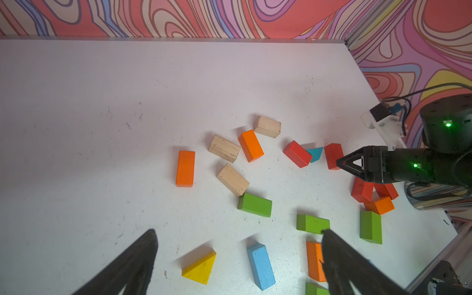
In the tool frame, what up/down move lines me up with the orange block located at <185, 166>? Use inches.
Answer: 3.2 in down
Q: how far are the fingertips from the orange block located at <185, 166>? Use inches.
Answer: 8.9 in
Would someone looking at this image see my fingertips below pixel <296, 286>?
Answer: no
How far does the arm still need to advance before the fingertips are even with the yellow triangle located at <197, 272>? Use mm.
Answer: 83 mm
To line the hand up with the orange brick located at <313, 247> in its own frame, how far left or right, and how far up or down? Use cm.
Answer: 15.4 cm right, 23.2 cm down
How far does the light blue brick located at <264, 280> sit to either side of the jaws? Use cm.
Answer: 4.7 cm right
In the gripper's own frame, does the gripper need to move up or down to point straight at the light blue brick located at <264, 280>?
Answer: down
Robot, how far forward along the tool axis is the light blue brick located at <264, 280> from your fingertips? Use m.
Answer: 0.090 m
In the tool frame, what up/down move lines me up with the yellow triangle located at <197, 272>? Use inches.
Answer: 7.6 in down
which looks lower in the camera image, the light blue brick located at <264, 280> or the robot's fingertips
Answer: the light blue brick located at <264, 280>
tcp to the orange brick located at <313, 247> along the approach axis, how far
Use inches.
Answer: 5.7 in
